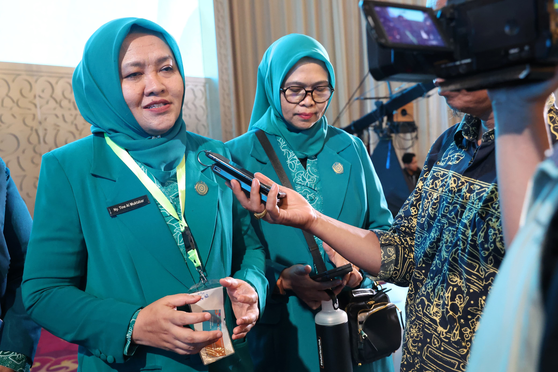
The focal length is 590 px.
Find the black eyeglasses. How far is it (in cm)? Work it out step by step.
Location: (303, 93)
Opposite edges: (283, 94), (332, 93)
Size in the image = √((332 - 283)² + (94 - 93)²) = 49 px
Real size ≈ 13.7 cm
Depth = focal length × real size / size in the image = 590 × 13.7 / 49 = 165.0 cm
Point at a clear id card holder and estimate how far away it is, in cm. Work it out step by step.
Location: (214, 322)
Opposite edges: (207, 281), (218, 359)
Size in the image = √((218 - 207)² + (359 - 281)²) = 79 px
Real size ≈ 15.0 cm
Depth = focal length × real size / size in the image = 590 × 15.0 / 79 = 112.0 cm
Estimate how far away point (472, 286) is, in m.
0.997
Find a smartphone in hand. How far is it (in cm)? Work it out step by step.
Location: (237, 174)
Opposite edges: (203, 151), (277, 199)
Size in the image = √((277 - 203)² + (199 - 151)²) = 88 px
Real size ≈ 17.7 cm
Depth = focal length × real size / size in the image = 590 × 17.7 / 88 = 118.7 cm
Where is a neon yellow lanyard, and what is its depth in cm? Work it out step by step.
Location: (163, 198)
Opposite edges: (105, 133), (205, 278)
Size in the image = √((205 - 105)² + (278 - 133)²) = 176 px
Real size ≈ 36.0 cm
Depth = focal length × real size / size in the image = 590 × 36.0 / 176 = 120.7 cm
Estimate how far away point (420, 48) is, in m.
0.811
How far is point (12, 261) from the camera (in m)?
1.306
